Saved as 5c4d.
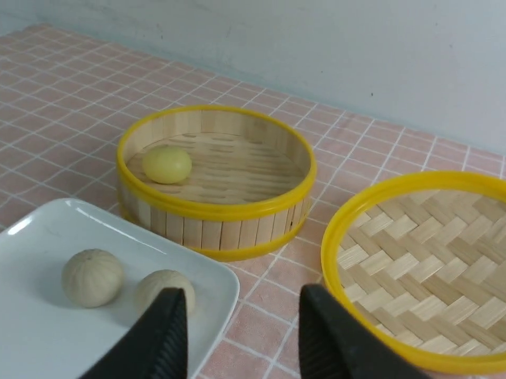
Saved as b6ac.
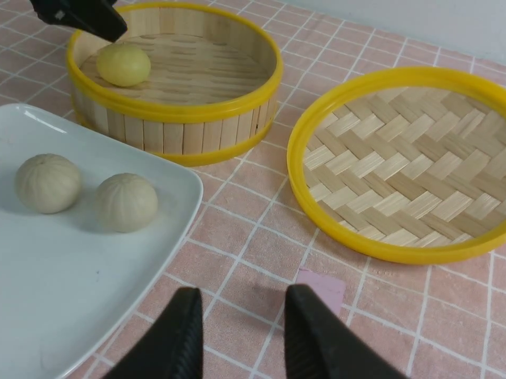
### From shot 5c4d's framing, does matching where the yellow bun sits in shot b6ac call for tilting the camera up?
no

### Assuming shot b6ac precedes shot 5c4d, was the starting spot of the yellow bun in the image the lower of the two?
no

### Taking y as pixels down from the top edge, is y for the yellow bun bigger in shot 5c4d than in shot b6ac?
yes

